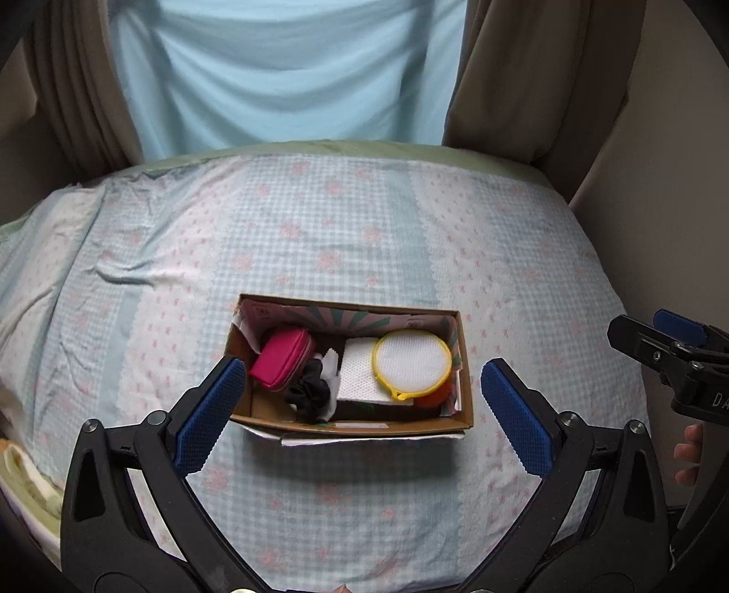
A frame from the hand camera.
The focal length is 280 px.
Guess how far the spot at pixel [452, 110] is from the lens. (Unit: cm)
Maybe 74.6cm.
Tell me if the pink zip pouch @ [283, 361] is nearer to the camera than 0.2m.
nope
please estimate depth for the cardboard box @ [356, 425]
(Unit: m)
The depth is 0.324m.
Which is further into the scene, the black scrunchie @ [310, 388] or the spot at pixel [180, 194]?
The more distant is the spot at pixel [180, 194].
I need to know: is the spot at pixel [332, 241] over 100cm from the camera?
nope
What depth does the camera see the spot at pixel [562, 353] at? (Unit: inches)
Somewhere near 17.9in.
